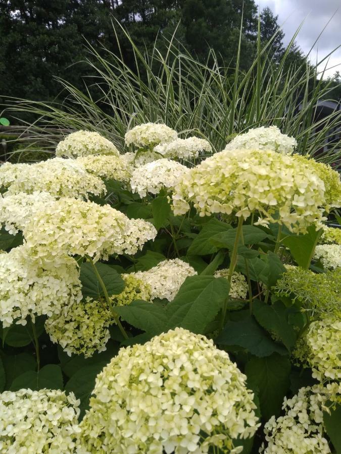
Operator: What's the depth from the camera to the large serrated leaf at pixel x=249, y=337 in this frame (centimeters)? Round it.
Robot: Approximately 65 cm.
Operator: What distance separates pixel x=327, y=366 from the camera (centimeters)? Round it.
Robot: Approximately 56 cm.
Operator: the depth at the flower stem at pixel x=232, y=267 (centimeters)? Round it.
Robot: Approximately 65 cm.
